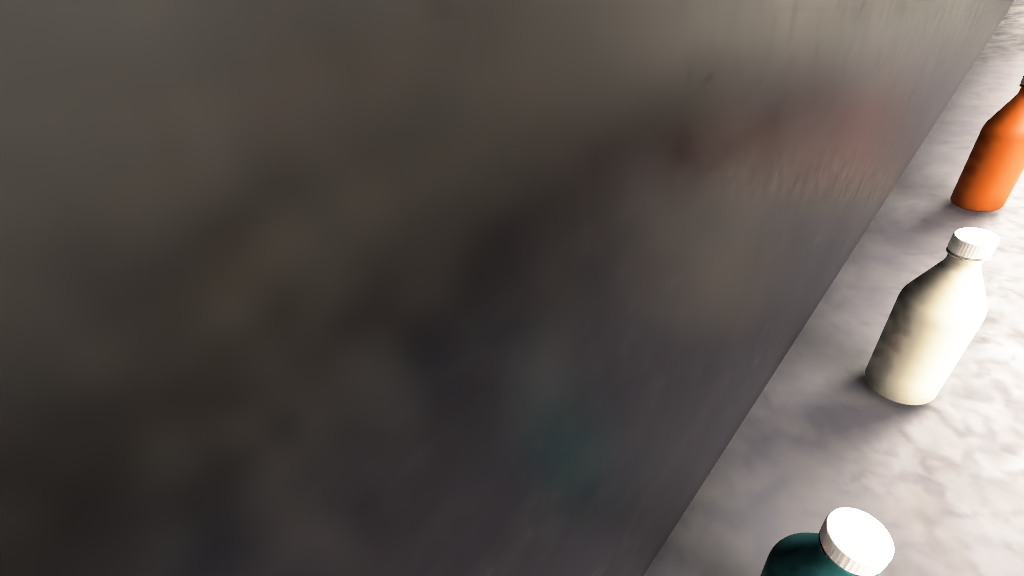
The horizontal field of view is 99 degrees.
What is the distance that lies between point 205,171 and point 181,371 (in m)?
0.04

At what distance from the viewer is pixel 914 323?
18.37 inches

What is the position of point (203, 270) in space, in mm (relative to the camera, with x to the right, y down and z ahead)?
(-59, -3, 84)

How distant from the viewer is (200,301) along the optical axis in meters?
0.09

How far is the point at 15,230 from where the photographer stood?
6.6cm

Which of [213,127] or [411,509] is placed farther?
[411,509]

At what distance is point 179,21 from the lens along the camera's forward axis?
71 mm

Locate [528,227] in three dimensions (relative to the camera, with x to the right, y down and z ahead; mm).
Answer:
(5, -20, 146)

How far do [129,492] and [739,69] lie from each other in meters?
0.27

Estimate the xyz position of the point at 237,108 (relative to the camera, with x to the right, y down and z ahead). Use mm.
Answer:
(-50, -33, 80)

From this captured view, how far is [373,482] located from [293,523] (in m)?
0.02

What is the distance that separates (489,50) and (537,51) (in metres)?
0.02

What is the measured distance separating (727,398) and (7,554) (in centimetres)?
48.4

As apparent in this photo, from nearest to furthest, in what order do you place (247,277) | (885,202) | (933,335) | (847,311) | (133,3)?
(133,3) < (247,277) < (933,335) < (847,311) < (885,202)

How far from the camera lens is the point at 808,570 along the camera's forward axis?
0.917 feet

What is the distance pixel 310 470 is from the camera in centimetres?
11.7

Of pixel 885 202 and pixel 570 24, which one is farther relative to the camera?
pixel 885 202

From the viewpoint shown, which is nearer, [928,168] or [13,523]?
[13,523]

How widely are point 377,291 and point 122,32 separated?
6.6 cm

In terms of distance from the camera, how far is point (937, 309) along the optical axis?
0.45 m

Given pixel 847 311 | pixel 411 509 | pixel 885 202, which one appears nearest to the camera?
pixel 411 509

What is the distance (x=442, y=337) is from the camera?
0.443ft

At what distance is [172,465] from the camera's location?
0.09m
